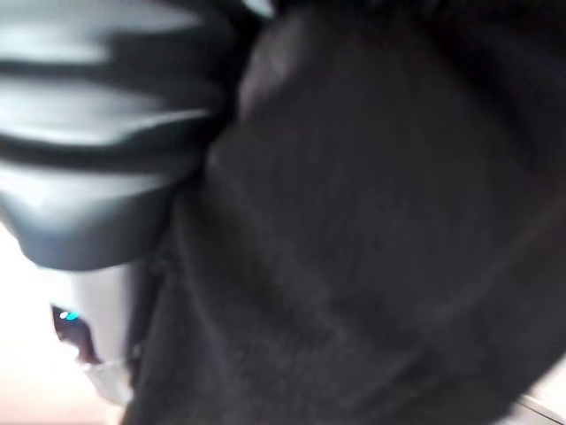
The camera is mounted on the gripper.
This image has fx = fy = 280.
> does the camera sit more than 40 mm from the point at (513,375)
Yes.
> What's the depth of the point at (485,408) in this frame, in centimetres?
8.2 cm.
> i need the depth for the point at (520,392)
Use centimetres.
8.6 cm.
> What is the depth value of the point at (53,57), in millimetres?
69 mm.
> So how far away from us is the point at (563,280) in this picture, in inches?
3.1 in.
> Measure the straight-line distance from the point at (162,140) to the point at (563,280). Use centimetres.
12.6 cm.
